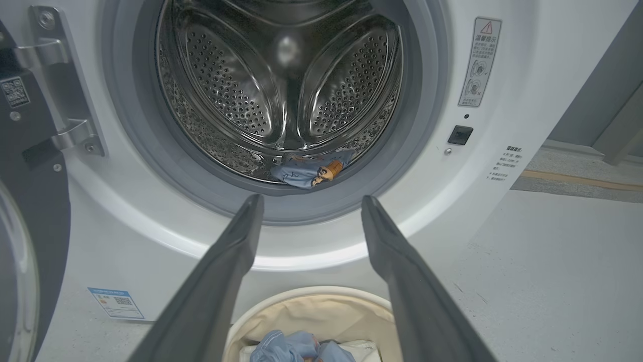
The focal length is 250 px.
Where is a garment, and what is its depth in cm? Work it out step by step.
Location: (302, 172)
Endpoints: (272, 175), (343, 168)
Size in pixels = sqrt((343 - 272)^2 + (175 - 168)^2) = 71 px
Actual size: about 11.8 cm
Depth = focal length * actual size / size in pixels = 250 * 11.8 / 71 = 41.5 cm
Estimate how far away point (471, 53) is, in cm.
24.3
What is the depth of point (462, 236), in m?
0.386
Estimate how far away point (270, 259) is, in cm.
40.5
